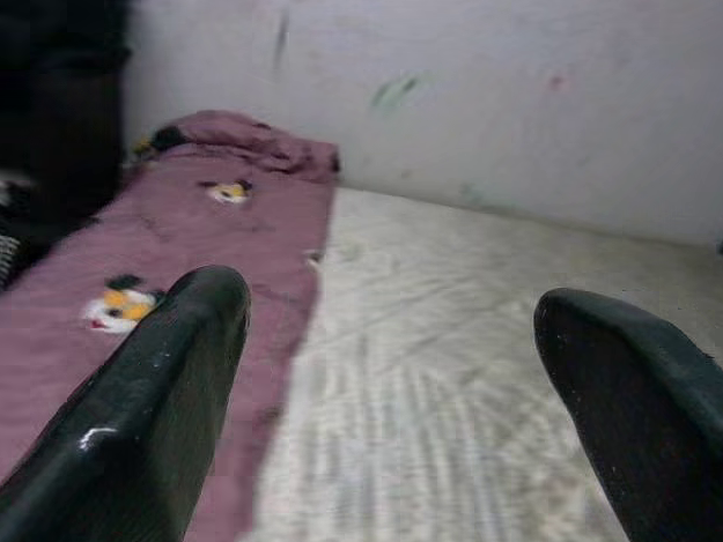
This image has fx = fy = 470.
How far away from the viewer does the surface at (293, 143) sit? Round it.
49 in
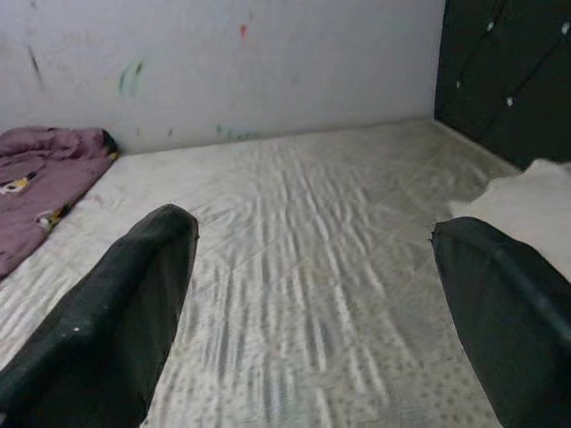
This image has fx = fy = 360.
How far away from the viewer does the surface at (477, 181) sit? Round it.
39 in
